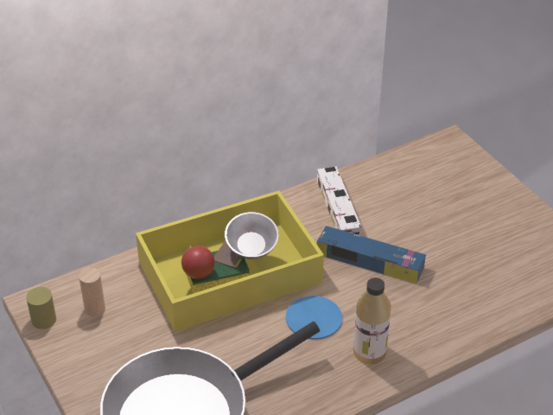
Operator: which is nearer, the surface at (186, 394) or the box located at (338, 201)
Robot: the surface at (186, 394)
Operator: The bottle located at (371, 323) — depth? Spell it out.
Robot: six feet
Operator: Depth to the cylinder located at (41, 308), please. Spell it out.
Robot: six feet
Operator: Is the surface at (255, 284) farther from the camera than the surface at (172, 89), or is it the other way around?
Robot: the surface at (172, 89)
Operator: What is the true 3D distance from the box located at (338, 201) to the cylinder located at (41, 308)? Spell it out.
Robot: two feet
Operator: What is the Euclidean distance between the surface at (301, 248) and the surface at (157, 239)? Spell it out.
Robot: one foot
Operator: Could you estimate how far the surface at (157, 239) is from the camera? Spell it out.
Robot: seven feet
